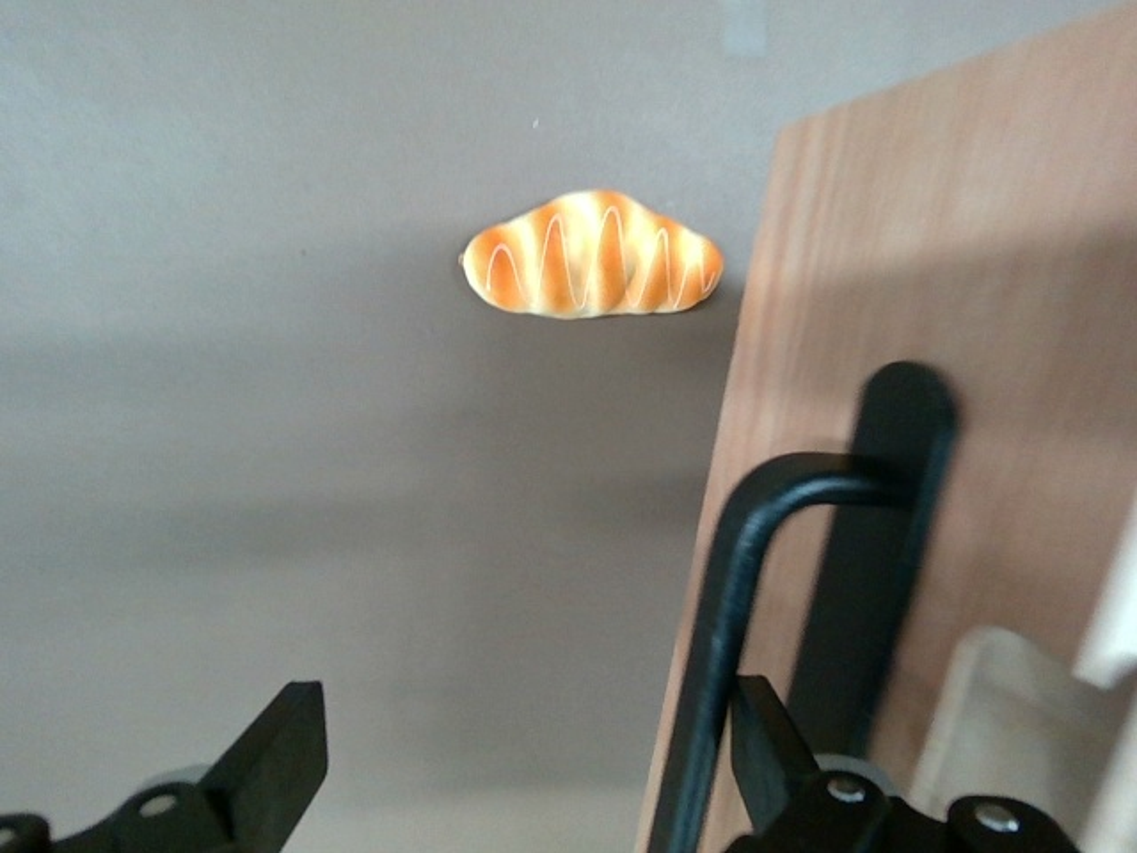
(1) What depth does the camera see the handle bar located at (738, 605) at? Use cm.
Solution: In camera coordinates, the handle bar located at (738, 605) has a depth of 14 cm.
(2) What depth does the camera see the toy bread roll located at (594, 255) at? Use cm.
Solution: In camera coordinates, the toy bread roll located at (594, 255) has a depth of 33 cm.
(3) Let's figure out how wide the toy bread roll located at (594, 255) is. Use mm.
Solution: The width across the toy bread roll located at (594, 255) works out to 61 mm.
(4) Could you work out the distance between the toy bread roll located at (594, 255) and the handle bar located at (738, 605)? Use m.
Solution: Measured in 3D, the distance from the toy bread roll located at (594, 255) to the handle bar located at (738, 605) is 0.23 m.
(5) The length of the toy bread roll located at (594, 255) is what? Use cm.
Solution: The longest side of the toy bread roll located at (594, 255) is approximately 13 cm.
